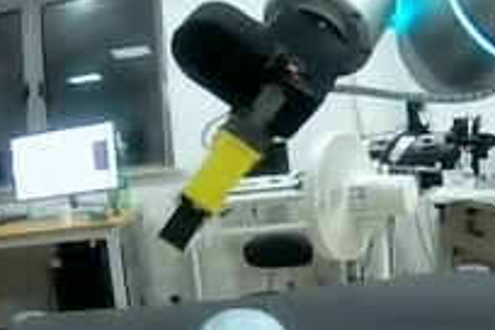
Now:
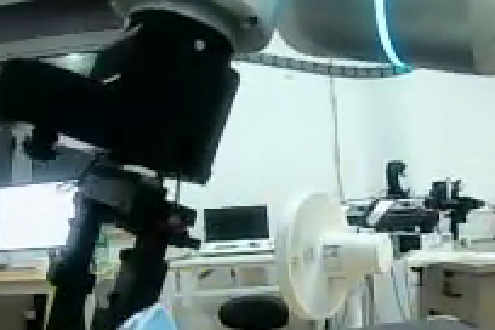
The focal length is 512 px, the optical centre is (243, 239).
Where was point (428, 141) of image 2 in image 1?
hidden
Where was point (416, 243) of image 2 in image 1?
[437, 179]
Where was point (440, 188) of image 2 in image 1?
[460, 124]
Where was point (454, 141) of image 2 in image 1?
hidden
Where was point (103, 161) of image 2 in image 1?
moved
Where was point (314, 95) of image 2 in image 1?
hidden
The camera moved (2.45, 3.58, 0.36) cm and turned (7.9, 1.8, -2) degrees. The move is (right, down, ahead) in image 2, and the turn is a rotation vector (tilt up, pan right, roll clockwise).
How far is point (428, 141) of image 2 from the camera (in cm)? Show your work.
In image 1: hidden, so can't triangulate
Depth by eye ≈ 268.0 cm
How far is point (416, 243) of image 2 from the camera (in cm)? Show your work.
In image 1: (437, 179)
Lens distortion: too large to triangulate
Depth by eye ≈ 179.4 cm
